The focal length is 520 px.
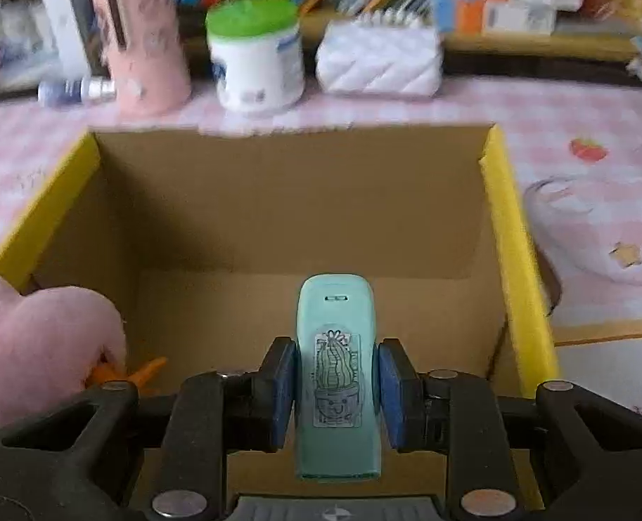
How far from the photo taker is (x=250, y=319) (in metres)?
0.334

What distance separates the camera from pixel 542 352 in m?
0.164

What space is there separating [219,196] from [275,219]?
0.037 metres

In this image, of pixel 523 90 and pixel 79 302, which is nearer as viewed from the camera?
pixel 79 302

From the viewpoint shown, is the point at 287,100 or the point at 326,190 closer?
the point at 326,190

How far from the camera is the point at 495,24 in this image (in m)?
0.538

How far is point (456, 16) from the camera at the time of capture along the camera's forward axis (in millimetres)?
538

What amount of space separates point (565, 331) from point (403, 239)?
121 millimetres

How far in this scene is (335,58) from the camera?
497 mm

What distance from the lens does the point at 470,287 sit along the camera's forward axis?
33.3 centimetres

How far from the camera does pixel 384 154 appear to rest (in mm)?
281

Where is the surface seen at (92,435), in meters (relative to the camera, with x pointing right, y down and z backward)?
(-0.034, 0.027, -0.071)

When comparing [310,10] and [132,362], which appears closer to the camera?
[132,362]

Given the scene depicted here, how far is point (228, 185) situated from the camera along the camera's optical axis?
12.11 inches

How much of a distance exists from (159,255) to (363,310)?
0.253 meters

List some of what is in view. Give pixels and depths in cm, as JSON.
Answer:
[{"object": "cardboard box", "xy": [514, 252], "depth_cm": 20.5}]

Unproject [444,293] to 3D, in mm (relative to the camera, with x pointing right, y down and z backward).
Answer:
(80, 22, -336)

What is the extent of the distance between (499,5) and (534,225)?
302 mm
